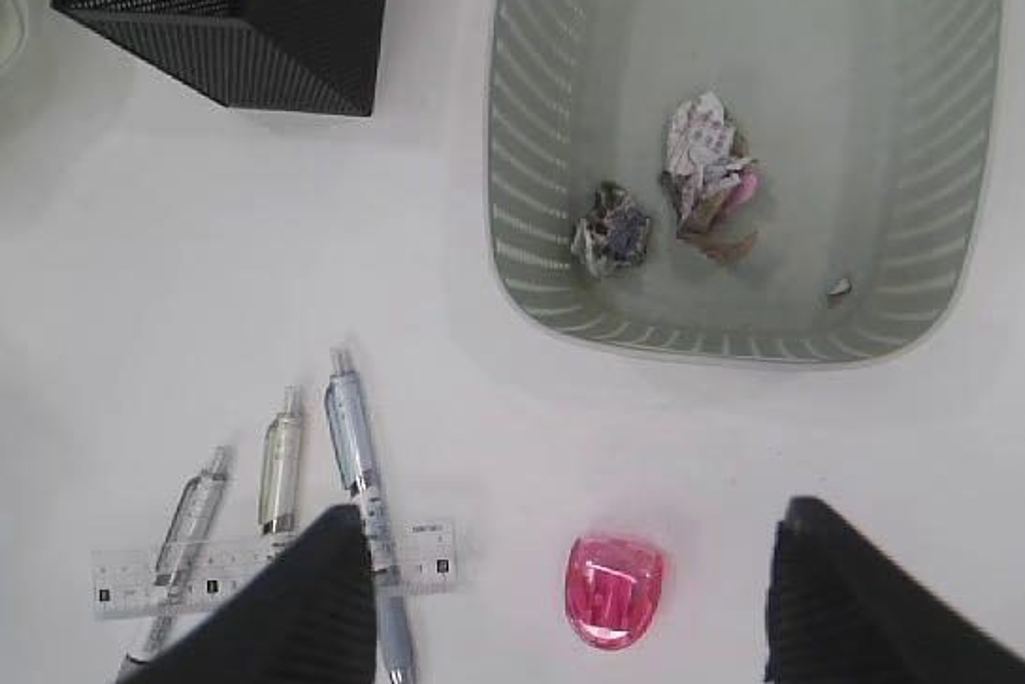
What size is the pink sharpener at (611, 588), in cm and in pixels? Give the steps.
Actual size ≈ 4.2 cm
Endpoints: (602, 649), (620, 539)
Size in the image = √((620 - 602)² + (649 - 539)²) = 111 px
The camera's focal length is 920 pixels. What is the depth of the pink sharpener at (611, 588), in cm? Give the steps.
Depth = focal length × actual size / size in the image = 920 × 4.2 / 111 = 34.8 cm
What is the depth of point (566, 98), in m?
0.378
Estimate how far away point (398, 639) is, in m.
0.381
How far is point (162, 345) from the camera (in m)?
0.416
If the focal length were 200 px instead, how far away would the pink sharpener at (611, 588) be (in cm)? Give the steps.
Depth = focal length × actual size / size in the image = 200 × 4.2 / 111 = 7.6 cm
